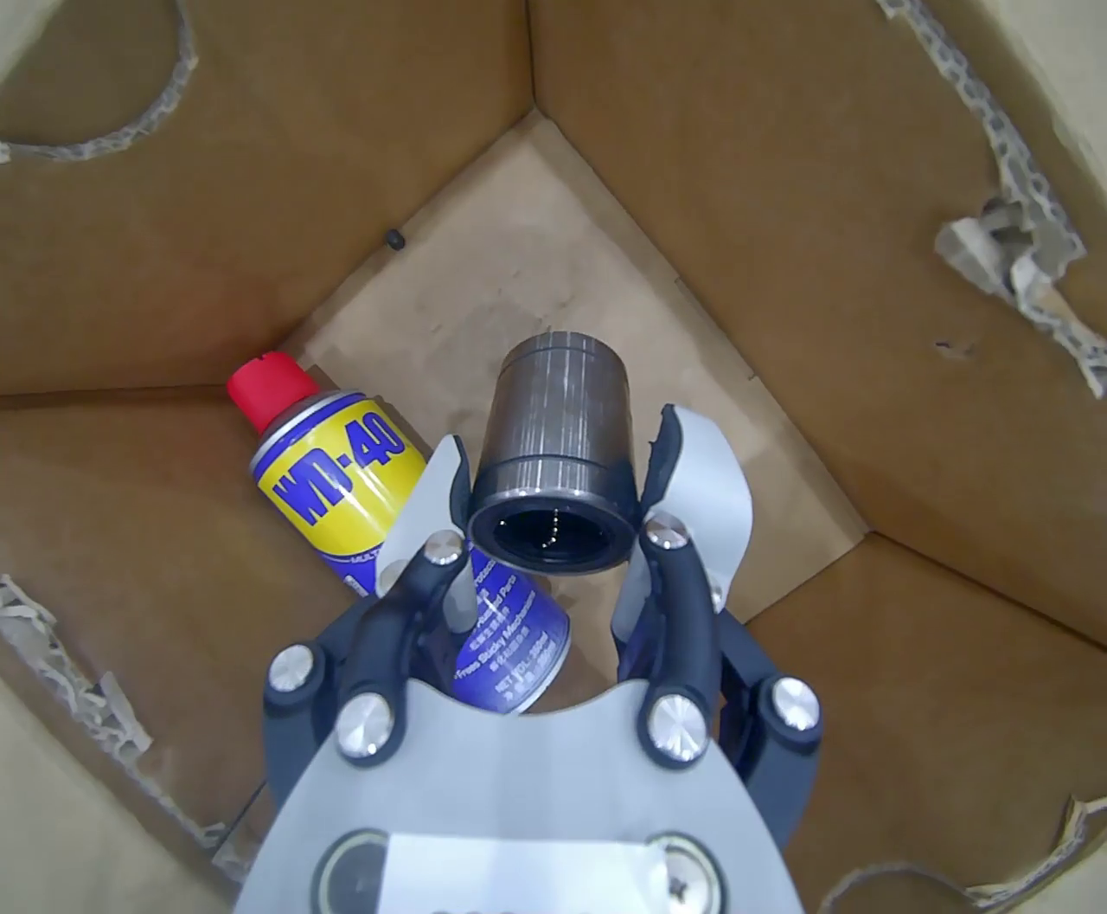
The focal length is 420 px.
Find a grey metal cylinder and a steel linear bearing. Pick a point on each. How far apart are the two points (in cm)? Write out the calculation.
Grey metal cylinder: pixel (559, 450), depth ≈ 10.4 cm
Steel linear bearing: pixel (559, 390), depth ≈ 11.6 cm
Difference in the image plane ≈ 1.6 cm
Depth difference = 11.6 − 10.4 = 1.2 cm
Distance = √(difference in the image plane² + depth difference²) = √(1.6² + 1.2²) = 2.0 cm
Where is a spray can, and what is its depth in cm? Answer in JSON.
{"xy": [331, 459], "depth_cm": 16.7}
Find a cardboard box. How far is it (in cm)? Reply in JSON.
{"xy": [733, 216], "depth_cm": 13.9}
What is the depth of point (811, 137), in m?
0.092
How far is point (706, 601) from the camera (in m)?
0.073
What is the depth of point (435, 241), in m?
0.209
